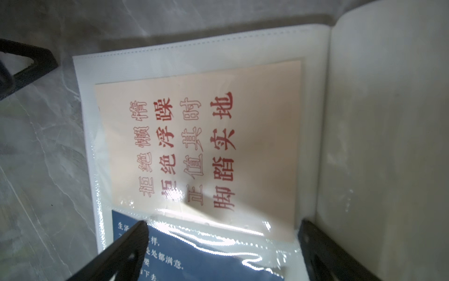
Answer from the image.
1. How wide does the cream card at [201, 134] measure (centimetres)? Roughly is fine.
9
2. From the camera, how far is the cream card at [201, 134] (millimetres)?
92
